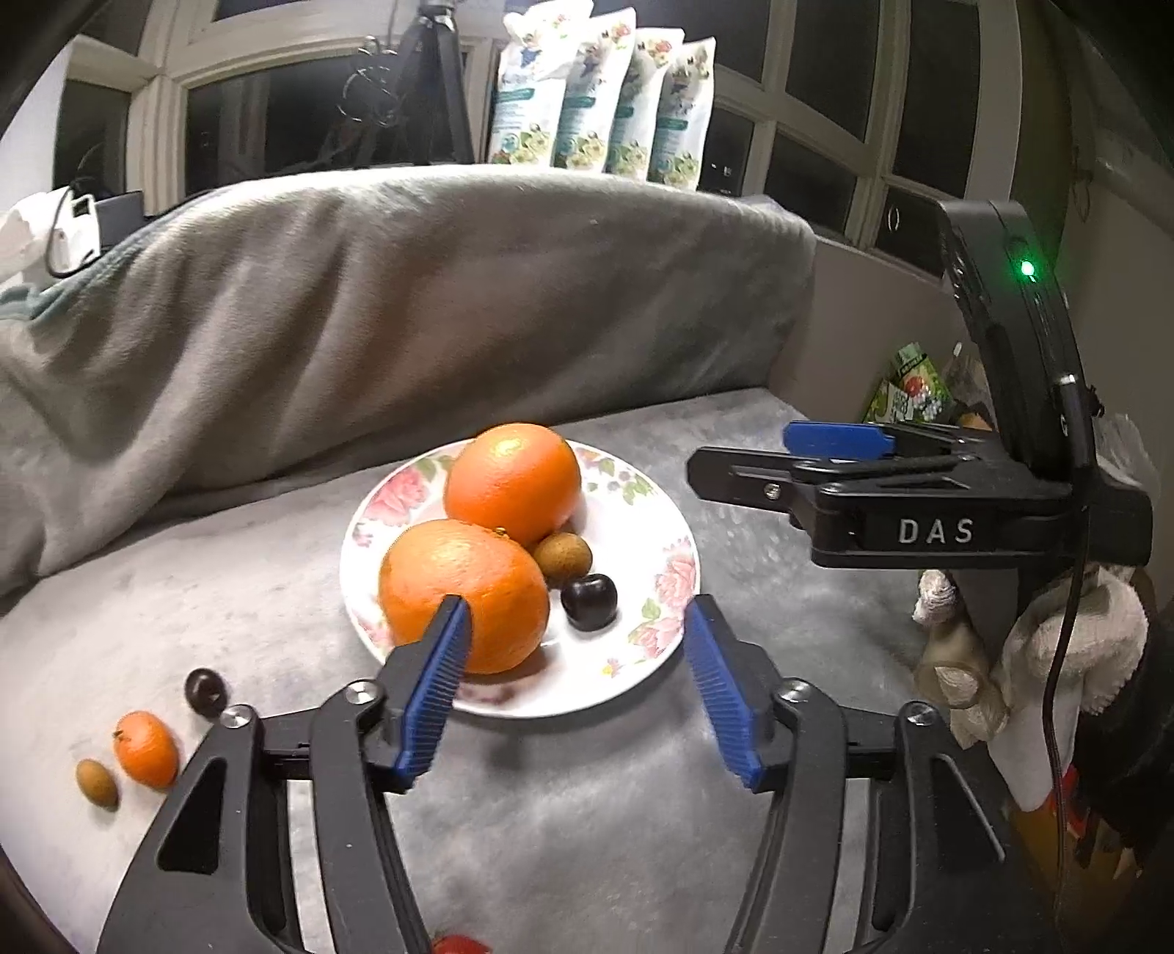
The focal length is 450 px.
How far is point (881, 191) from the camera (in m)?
1.248
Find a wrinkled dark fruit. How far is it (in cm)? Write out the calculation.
Pixel: (588, 601)
Endpoints: (566, 612), (617, 594)
Apparent size = sqrt((617 - 566)^2 + (612 - 594)^2) = 54 px
Actual size: about 2.5 cm
Distance from the camera = focal length * actual size / apparent size = 450 * 2.5 / 54 = 20.8 cm
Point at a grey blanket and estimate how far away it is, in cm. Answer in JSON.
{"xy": [303, 329], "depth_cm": 21.2}
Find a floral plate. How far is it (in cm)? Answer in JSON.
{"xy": [637, 534], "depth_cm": 24.8}
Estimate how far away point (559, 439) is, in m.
0.234
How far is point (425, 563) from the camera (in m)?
0.155
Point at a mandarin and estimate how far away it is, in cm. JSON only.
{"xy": [438, 558], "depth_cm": 15.6}
